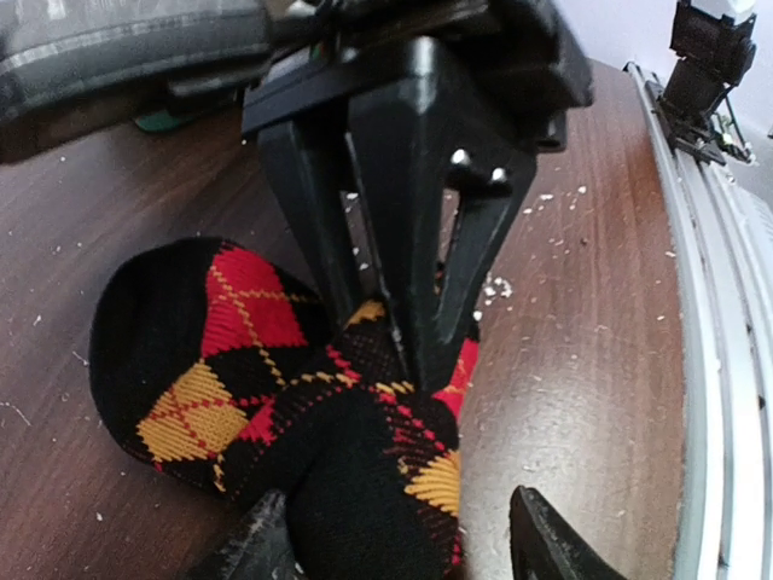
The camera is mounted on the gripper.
> Find the left/right offset of the argyle sock @ column 342, row 435 relative to the tips of the gripper.
Approximately 1.4 centimeters to the left.
> Tell me the distance from the viewpoint to the argyle sock @ column 342, row 435.
Somewhere near 9.0 centimeters.
> In the gripper's frame of reference, is the argyle sock @ column 342, row 435 up or down from the jaws' axis, and how much?
Shift 2.1 centimeters up to line up.
